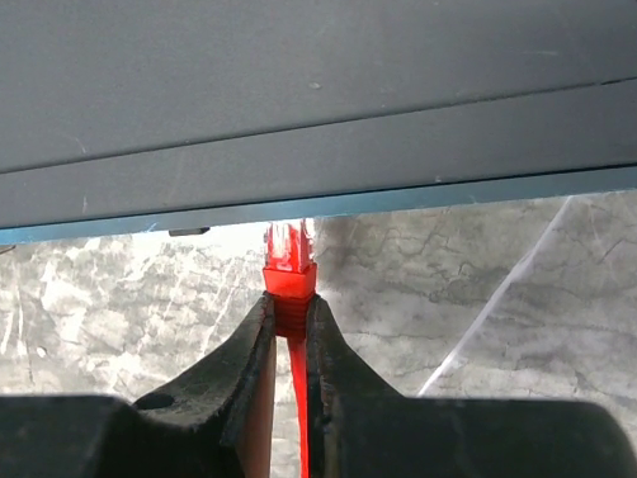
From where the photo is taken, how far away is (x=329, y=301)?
170 mm

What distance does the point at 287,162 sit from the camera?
0.112m

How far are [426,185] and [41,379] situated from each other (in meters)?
0.203

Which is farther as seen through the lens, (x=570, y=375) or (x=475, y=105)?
(x=570, y=375)

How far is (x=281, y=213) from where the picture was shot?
117mm

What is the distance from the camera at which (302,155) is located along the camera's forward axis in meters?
0.110

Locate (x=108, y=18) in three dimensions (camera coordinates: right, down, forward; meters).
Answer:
(-0.047, -0.050, 0.112)

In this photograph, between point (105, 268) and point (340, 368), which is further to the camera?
point (105, 268)

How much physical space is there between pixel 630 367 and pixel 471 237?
62 millimetres

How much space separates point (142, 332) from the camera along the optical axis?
7.74 inches

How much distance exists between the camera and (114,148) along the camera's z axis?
0.402 feet

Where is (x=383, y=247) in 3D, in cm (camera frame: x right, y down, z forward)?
(2.1, 0.3, 15.8)

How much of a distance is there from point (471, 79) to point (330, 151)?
0.032m

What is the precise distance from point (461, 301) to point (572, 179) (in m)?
0.068

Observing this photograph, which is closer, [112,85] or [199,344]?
[112,85]

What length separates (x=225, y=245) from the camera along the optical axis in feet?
0.569

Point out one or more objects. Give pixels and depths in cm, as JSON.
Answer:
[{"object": "red plug", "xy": [289, 264], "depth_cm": 13.8}]

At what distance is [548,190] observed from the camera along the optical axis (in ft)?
0.327
